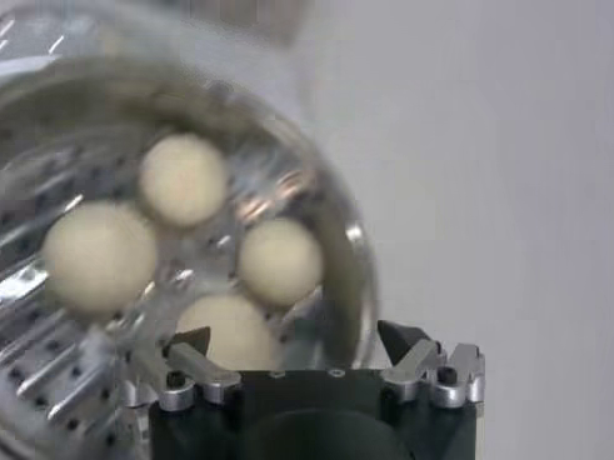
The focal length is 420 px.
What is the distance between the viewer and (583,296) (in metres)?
0.395

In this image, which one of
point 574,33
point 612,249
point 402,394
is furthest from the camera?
point 574,33

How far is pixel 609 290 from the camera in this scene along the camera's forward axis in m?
0.382

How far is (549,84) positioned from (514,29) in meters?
0.086

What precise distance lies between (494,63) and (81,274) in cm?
49.0

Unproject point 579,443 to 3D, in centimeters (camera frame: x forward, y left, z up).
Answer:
(37.5, -23.8, -18.7)

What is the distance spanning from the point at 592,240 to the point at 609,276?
0.037 metres

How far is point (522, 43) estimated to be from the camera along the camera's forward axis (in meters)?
0.482

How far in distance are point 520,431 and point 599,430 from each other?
61 mm

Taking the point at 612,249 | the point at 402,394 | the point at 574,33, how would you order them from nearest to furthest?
the point at 402,394 < the point at 612,249 < the point at 574,33

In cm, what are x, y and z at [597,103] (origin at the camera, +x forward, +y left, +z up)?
(41.7, -27.9, 12.2)

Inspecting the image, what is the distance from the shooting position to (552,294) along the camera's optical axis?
1.352ft

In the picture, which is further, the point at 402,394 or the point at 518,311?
the point at 518,311

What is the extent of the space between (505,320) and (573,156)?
17.7cm

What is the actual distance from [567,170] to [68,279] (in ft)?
1.502

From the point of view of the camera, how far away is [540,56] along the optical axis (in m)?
0.464

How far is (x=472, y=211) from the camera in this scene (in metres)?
0.464

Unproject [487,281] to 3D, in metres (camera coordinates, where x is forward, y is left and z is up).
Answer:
(0.439, -0.185, -0.054)

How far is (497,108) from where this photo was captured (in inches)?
19.31

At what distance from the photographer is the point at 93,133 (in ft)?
0.930

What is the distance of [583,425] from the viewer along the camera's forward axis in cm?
37.3

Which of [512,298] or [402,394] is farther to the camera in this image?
[512,298]

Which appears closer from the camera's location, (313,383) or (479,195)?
(313,383)
